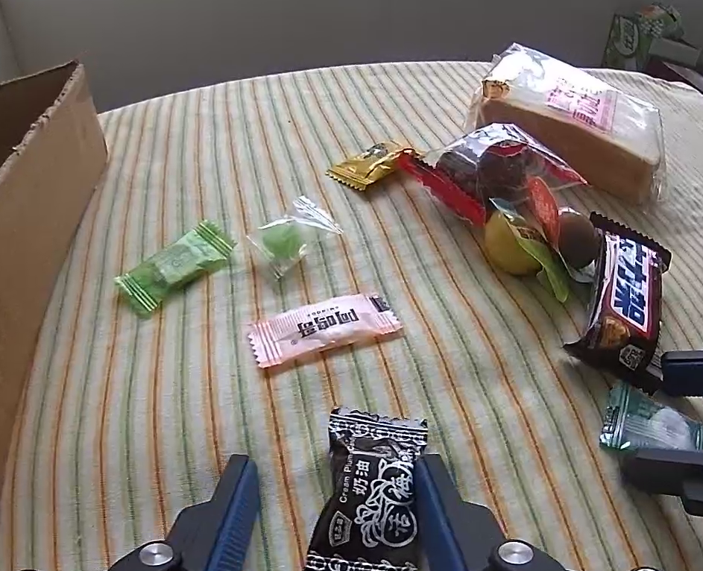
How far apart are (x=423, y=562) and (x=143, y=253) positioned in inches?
6.17

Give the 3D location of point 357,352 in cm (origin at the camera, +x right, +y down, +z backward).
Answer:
(0.2, 2.1, -14.6)

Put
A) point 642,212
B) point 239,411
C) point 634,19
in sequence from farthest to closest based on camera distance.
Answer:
point 634,19
point 642,212
point 239,411

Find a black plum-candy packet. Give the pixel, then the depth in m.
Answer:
[371, 510], 0.104 m

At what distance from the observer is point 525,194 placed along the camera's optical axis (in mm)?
168

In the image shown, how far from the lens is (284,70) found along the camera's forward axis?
0.68 meters

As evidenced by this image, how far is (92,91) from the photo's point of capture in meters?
0.59

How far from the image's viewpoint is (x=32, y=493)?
0.347 ft

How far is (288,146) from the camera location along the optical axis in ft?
0.77

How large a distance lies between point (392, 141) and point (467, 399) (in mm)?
155

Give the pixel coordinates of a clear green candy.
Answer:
(289, 241)

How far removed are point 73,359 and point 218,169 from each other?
119 millimetres

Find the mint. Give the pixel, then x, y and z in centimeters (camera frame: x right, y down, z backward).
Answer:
(654,429), at (10.3, 4.4, -12.4)

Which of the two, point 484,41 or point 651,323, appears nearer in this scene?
point 651,323

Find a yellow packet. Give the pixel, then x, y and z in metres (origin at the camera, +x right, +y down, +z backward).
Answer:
(371,167), at (0.010, -0.055, -0.210)

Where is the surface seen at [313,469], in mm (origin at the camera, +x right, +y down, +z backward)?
(-10, 50, -119)

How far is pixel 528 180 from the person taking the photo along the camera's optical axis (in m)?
0.17

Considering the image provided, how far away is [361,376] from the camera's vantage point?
14.0cm

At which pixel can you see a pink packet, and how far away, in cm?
[323,331], 14.9 cm

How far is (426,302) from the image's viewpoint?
16.3 cm

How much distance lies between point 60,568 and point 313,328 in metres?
0.11

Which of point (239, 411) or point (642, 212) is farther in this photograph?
point (642, 212)

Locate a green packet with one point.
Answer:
[174, 267]
